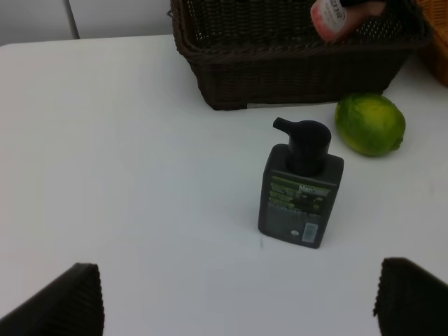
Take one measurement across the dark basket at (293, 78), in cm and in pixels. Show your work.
Physical size ≈ 26.1 cm
Edge pixels: (181, 55), (410, 55)
Size in pixels = 410 - 181 = 229 px
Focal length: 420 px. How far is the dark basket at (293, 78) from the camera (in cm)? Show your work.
Depth = focal length · physical size / size in pixels = 420 · 26.1 / 229 = 47.9 cm
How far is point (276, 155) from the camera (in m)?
0.362
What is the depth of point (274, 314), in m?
0.371
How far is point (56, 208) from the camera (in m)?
0.439
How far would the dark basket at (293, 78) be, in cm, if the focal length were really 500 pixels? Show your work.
Depth = focal length · physical size / size in pixels = 500 · 26.1 / 229 = 57.0 cm
